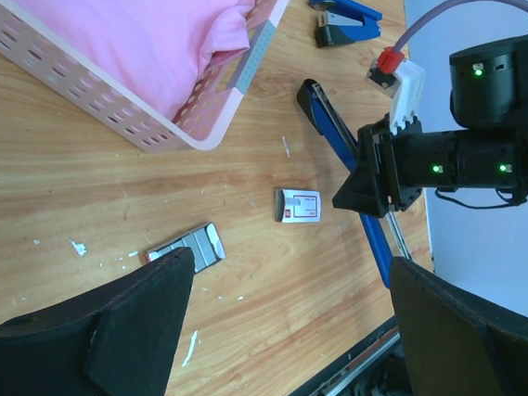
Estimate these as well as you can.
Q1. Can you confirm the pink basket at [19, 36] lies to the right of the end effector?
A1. No

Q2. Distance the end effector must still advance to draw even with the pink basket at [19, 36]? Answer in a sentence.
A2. Looking down the gripper's axis, the fingertips are behind the pink basket at [19, 36] by 0.129 m.

